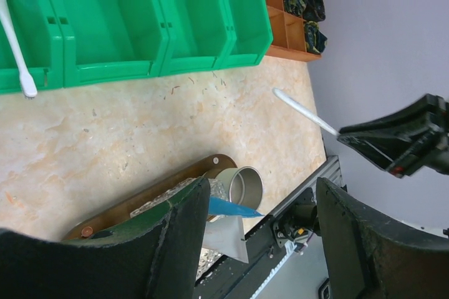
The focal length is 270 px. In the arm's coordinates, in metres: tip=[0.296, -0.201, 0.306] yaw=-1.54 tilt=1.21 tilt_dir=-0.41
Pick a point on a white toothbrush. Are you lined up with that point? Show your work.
White toothbrush: at (28, 87)
Spot straight below the gripper: (92, 185)
Error right in the picture ≈ -0.079 m
Error up in the picture ≈ 0.092 m
Picture right, in the arm's axes = (cos(yaw), sin(yaw)) = (cos(-1.54), sin(-1.54)) = (0.031, -1.000)
Picture up, in the arm's axes = (-sin(yaw), cos(yaw)) = (1.000, 0.031)
Move = error right · picture right + error up · picture up = -0.079 · (0.031, -1.000) + 0.092 · (1.000, 0.031) = (0.090, 0.082) m
New position = tip + move = (0.296, -0.201) + (0.090, 0.082) = (0.386, -0.119) m
Length of the move = √(0.090² + 0.082²) = 0.122 m
Lined up (within 0.02 m)? 0.122 ≥ 0.02, so no
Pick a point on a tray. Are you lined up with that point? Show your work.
Tray: at (113, 216)
Spot straight below the gripper: (92, 185)
Error right in the picture ≈ 0.021 m
Error up in the picture ≈ -0.040 m
Picture right, in the arm's axes = (cos(yaw), sin(yaw)) = (cos(-1.54), sin(-1.54)) = (0.031, -1.000)
Picture up, in the arm's axes = (-sin(yaw), cos(yaw)) = (1.000, 0.031)
Move = error right · picture right + error up · picture up = 0.021 · (0.031, -1.000) + (-0.040) · (1.000, 0.031) = (-0.039, -0.022) m
New position = tip + move = (0.296, -0.201) + (-0.039, -0.022) = (0.257, -0.223) m
Length of the move = √((-0.039)² + (-0.022)²) = 0.045 m
Lined up (within 0.02 m)? 0.045 ≥ 0.02, so no
